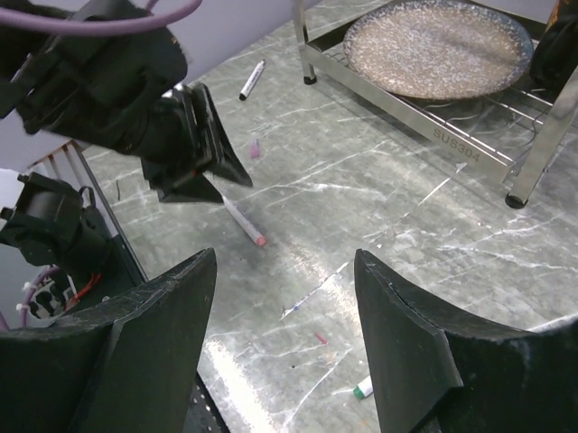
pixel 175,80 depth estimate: 26cm
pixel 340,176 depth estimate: 50cm
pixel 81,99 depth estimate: 26cm
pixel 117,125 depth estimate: 29cm
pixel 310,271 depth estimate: 43cm
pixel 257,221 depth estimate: 49cm
